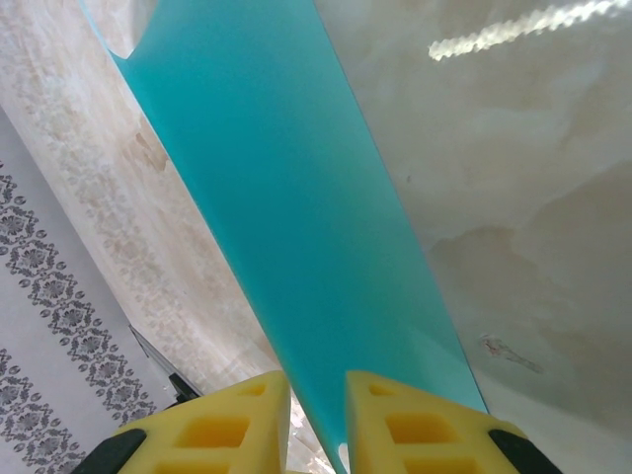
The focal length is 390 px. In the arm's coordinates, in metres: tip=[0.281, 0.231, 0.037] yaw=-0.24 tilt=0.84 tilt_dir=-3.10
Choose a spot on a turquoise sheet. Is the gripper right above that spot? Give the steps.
Turquoise sheet: pixel (238, 83)
Going straight down, the gripper lands at: (378, 336)
Error right in the image ~ -0.053 m
Error up in the image ~ 0.056 m
Image right, in the arm's axes = (cos(yaw), sin(yaw)) = (cos(-0.24), sin(-0.24)) = (0.971, -0.238)
Image up, in the arm's axes = (-sin(yaw), cos(yaw)) = (0.238, 0.971)
Move = error right * image right + error up * image up = -0.053 * (0.971, -0.238) + 0.056 * (0.238, 0.971) = (-0.038, 0.067) m
Target = tip + move = (0.281, 0.231) + (-0.038, 0.067) = (0.243, 0.298) m
Distance to move = sqrt((-0.038)**2 + 0.067**2) = 0.077 m
Lined up (within 0.02 m)? 0.077 >= 0.02, so no
